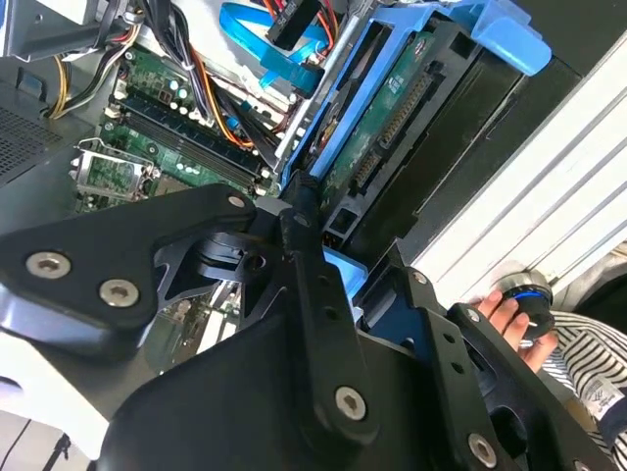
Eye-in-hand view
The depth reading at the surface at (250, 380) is 69 millimetres.
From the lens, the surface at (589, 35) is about 171 millimetres away.
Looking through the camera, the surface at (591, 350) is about 659 millimetres away.
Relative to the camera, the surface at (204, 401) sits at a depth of 62 millimetres.
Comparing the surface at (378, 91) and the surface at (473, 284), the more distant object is the surface at (473, 284).
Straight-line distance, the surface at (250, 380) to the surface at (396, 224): 75 millimetres.
